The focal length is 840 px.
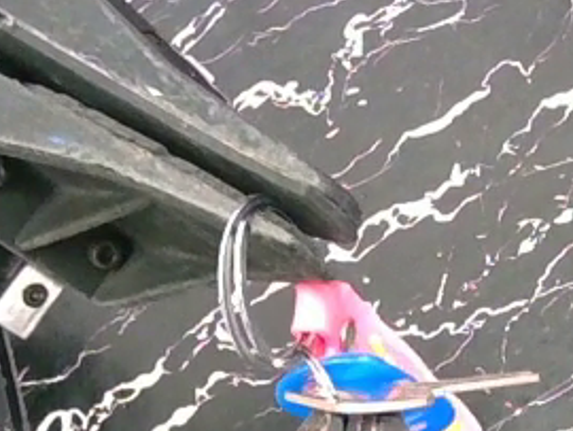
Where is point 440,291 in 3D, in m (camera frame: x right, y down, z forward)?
(0.073, 0.036, 0.393)

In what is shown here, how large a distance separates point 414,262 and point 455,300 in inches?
1.25

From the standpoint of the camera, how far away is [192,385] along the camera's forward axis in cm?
43.7

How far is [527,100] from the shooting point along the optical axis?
0.42 m

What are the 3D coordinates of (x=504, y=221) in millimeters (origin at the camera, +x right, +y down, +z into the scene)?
(104, 3, 395)

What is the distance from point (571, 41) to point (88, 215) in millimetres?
329

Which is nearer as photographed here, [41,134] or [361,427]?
[361,427]

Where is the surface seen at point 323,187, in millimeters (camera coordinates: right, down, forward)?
(7, -4, 144)

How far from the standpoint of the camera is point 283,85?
1.688 ft

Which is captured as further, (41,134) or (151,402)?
(151,402)

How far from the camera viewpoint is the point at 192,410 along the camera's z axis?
42.8 centimetres

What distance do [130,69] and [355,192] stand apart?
301mm

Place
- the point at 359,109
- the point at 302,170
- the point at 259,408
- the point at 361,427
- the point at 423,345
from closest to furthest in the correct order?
1. the point at 361,427
2. the point at 302,170
3. the point at 423,345
4. the point at 259,408
5. the point at 359,109

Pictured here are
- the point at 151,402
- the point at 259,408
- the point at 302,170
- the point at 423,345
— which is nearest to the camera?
the point at 302,170

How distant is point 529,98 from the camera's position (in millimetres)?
423

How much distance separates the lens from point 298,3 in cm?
54.5

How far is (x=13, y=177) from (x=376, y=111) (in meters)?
0.31

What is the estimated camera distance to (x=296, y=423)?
39.4cm

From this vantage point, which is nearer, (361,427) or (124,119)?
(361,427)

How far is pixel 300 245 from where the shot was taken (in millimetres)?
142

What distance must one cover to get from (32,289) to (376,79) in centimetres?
31.2

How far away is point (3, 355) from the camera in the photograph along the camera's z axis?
0.52m

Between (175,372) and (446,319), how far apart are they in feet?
0.50
